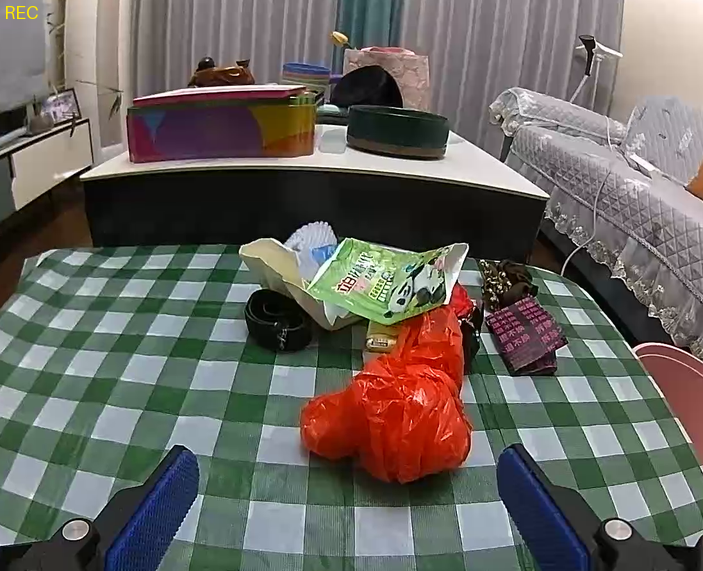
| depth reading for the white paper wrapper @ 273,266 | 12 in |
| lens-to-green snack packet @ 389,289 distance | 13 in |
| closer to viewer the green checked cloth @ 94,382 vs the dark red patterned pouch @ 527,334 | the green checked cloth |
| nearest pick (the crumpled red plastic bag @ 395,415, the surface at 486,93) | the crumpled red plastic bag @ 395,415 |
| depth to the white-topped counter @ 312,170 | 17 in |
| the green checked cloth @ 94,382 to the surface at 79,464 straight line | 3 in |
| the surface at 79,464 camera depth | 7 in |
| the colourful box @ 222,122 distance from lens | 17 in |
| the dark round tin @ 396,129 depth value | 19 in |
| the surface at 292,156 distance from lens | 18 in |
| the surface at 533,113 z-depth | 62 in |
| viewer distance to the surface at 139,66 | 71 in |
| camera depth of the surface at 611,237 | 37 in |
